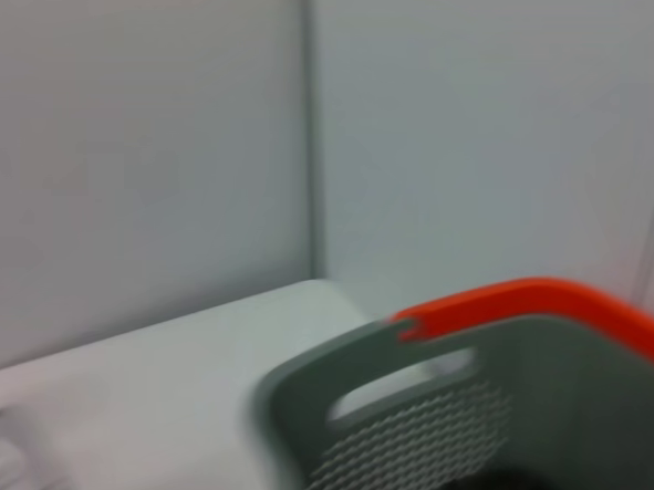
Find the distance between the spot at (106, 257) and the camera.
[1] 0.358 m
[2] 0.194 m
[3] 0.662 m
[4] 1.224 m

3

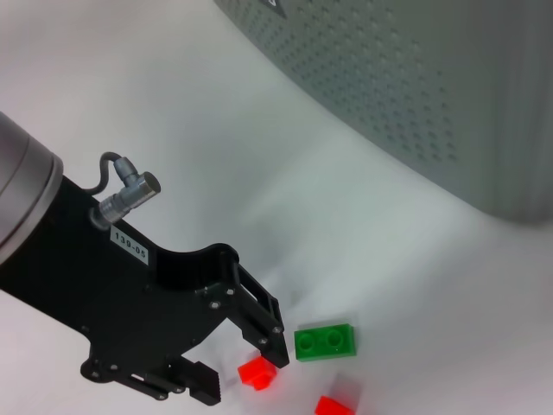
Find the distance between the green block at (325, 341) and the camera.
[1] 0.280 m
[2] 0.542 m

1

